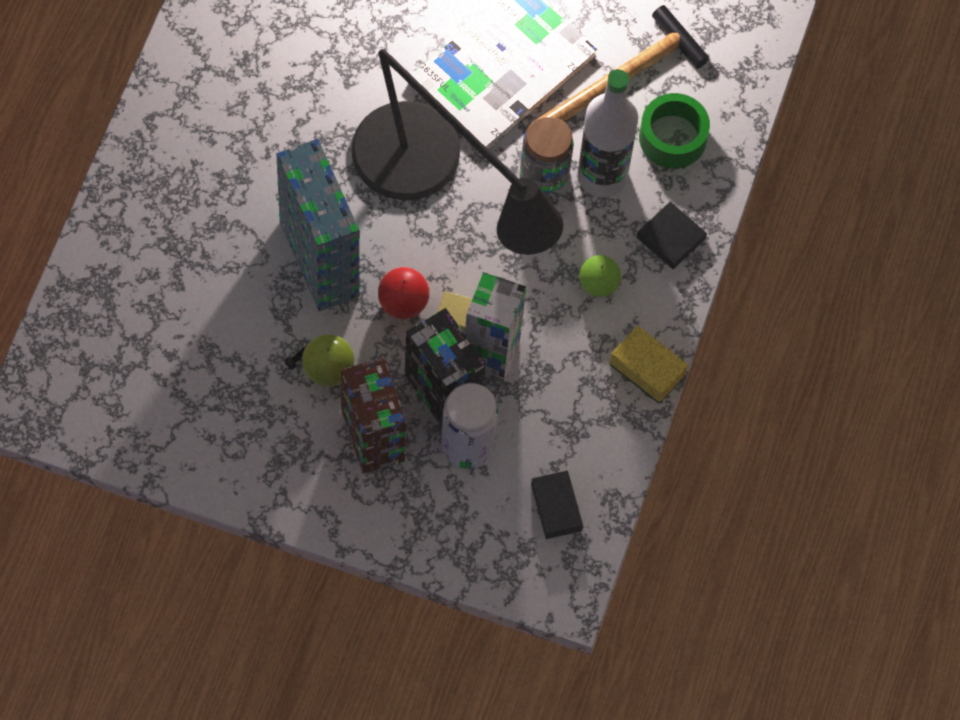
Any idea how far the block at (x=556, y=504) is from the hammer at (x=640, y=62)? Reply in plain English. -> Best guess: 2.4 ft.
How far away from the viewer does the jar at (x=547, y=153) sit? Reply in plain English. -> Roughly 15.1 ft from the viewpoint.
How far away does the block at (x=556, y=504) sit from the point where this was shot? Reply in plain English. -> I'd estimate 14.7 ft.
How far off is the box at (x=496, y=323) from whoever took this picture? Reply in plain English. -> That's 14.4 ft.
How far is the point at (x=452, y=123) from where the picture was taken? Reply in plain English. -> It's roughly 14.6 ft from the lens.
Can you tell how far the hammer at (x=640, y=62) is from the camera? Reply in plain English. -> Close to 15.6 ft.
